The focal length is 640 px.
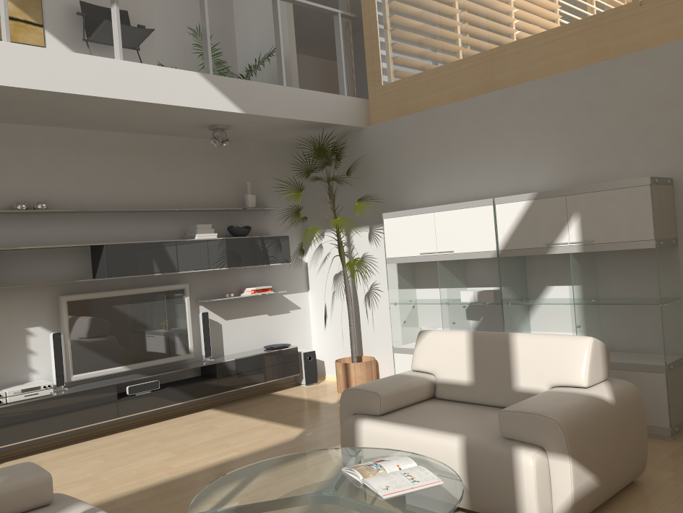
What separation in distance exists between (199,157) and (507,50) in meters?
3.15

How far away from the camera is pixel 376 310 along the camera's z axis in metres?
6.67

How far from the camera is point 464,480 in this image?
10.5ft

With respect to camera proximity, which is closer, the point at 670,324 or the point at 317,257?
the point at 670,324

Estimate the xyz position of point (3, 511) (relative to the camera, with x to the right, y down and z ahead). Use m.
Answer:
(-1.38, 1.04, 2.64)

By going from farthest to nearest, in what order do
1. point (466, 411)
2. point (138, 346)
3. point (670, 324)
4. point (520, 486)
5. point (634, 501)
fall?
point (138, 346)
point (670, 324)
point (466, 411)
point (634, 501)
point (520, 486)

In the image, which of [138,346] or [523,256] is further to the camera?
[138,346]

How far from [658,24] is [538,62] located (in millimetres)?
956

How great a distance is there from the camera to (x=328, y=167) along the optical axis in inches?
279

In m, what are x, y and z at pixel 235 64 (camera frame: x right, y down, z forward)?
(-1.36, -2.47, 8.24)

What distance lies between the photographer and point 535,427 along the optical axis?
10.1ft

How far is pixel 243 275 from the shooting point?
22.4ft

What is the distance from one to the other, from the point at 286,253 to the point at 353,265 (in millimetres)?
984

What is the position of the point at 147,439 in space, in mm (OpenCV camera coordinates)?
(-1615, 1519, 5339)

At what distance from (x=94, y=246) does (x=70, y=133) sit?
3.33 feet

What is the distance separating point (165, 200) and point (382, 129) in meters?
2.26

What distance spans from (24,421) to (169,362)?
141 cm

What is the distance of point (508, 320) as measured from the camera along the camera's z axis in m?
5.16

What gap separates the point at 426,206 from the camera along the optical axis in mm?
6123

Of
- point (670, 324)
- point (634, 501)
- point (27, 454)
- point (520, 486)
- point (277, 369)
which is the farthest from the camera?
point (277, 369)

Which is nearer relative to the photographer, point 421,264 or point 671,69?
point 671,69

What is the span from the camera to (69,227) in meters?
5.60

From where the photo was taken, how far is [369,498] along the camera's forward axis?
8.87ft
